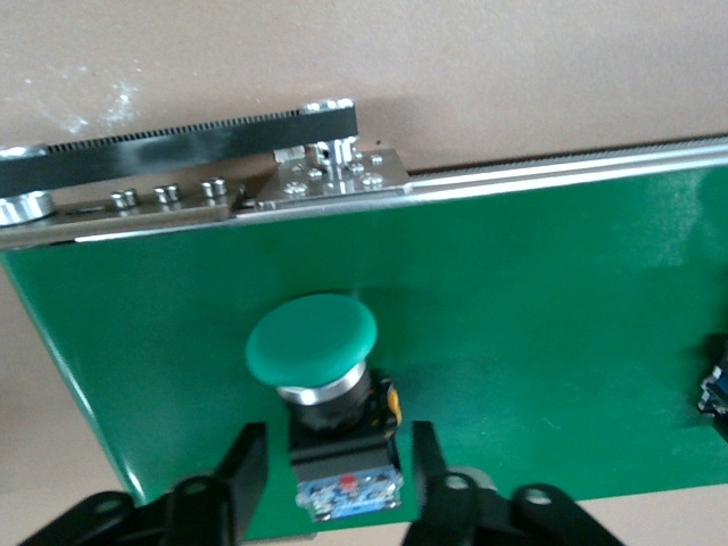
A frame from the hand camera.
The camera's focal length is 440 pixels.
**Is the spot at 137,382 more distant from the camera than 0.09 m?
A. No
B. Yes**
B

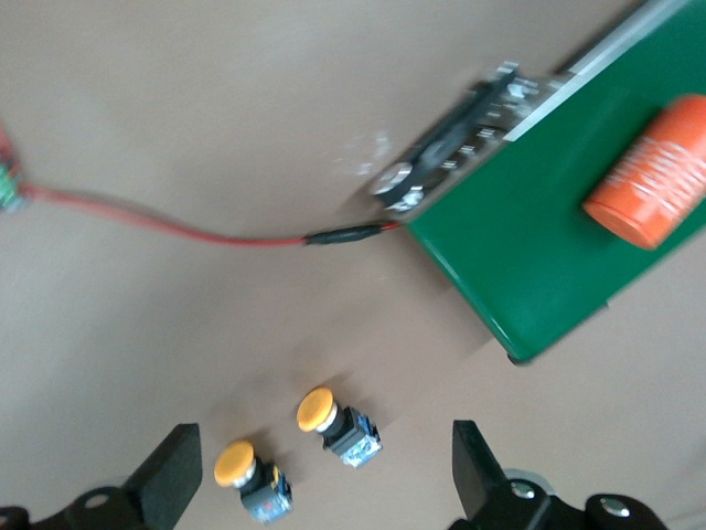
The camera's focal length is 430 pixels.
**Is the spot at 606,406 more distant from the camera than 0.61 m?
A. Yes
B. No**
B

